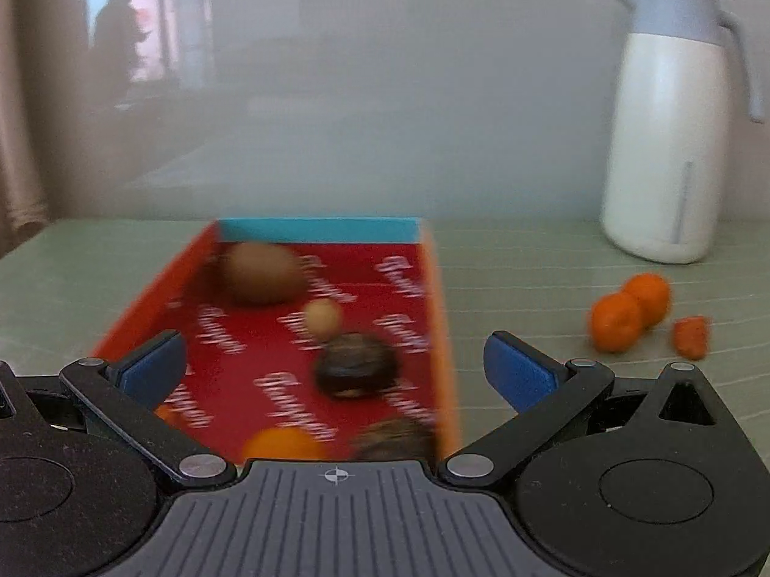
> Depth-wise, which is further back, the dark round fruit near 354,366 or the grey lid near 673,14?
The grey lid.
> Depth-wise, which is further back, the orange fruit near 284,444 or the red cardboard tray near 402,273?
The red cardboard tray.
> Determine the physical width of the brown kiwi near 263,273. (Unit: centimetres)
Approx. 4.5 cm.
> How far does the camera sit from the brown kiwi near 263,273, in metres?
Approx. 0.321 m.
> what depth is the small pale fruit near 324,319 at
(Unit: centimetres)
Approx. 28.7 cm.
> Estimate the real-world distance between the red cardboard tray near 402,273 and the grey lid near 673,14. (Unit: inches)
Approx. 13.2 in.
